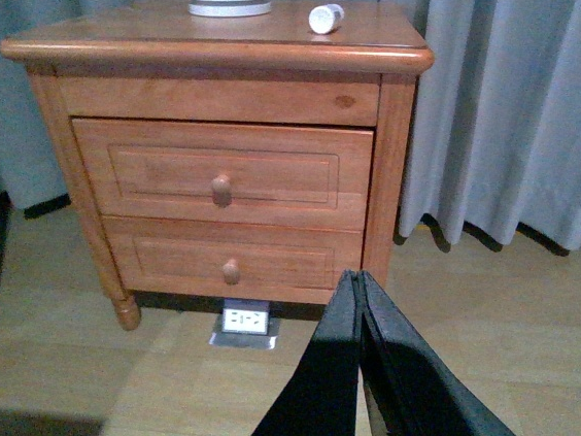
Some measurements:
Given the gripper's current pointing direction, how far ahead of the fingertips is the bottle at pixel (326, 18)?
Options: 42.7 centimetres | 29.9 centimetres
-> 42.7 centimetres
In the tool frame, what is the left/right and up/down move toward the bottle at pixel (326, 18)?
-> left 0.2 centimetres, up 0.9 centimetres
